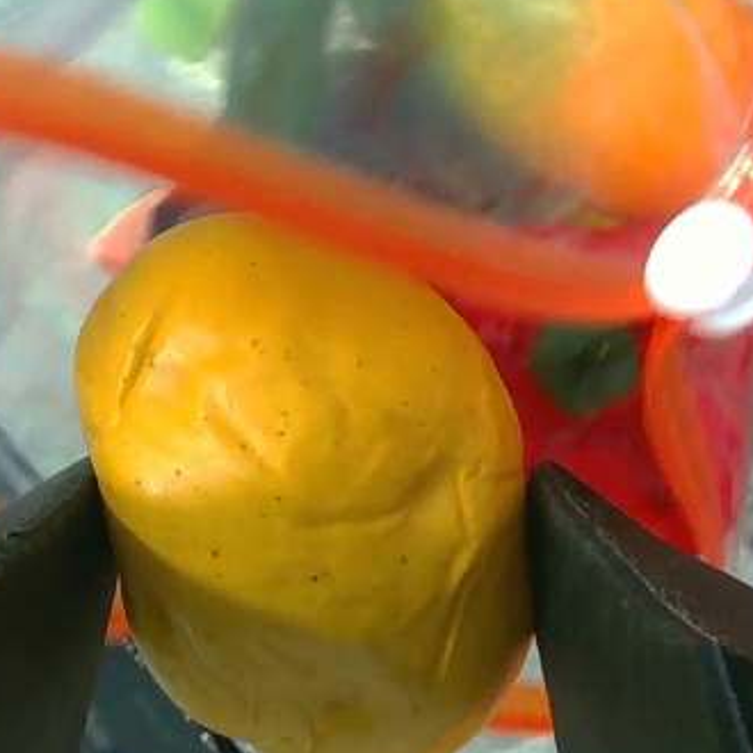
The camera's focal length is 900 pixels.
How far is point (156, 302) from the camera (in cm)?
11.9
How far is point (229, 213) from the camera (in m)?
0.13
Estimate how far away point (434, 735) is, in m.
0.12
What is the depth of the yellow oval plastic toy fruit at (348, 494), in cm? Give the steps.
Actual size ~ 5.7 cm
Edges: (117, 549), (521, 454)
Apparent size = sqrt((521 - 117)**2 + (549 - 454)**2) = 415 px
Distance = focal length * actual size / apparent size = 900 * 5.7 / 415 = 12.4 cm
